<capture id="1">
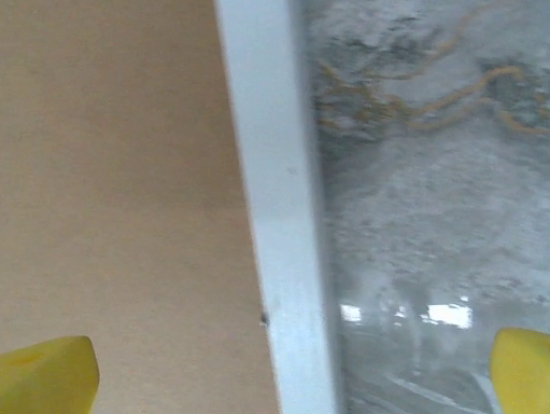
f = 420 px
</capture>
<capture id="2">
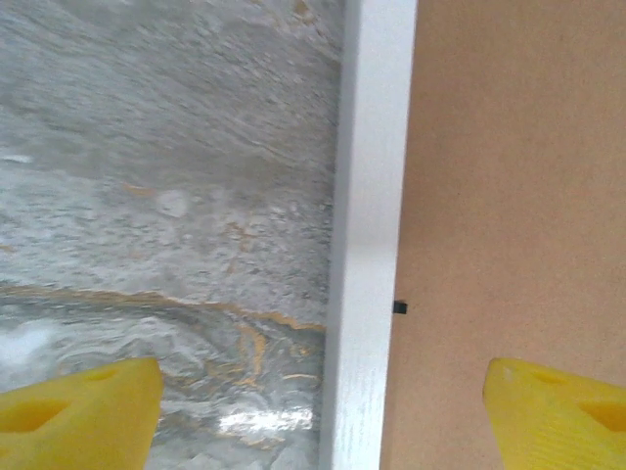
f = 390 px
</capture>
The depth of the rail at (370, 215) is 138 millimeters.
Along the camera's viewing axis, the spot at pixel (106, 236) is 139 millimeters out.
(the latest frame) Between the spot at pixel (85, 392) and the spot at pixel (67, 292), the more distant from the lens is the spot at pixel (67, 292).
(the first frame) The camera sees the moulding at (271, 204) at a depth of 124 millimeters.
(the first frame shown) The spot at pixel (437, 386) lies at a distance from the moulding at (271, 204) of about 92 millimeters.
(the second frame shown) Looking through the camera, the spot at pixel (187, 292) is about 146 millimeters away.
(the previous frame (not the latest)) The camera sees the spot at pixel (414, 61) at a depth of 120 millimeters.
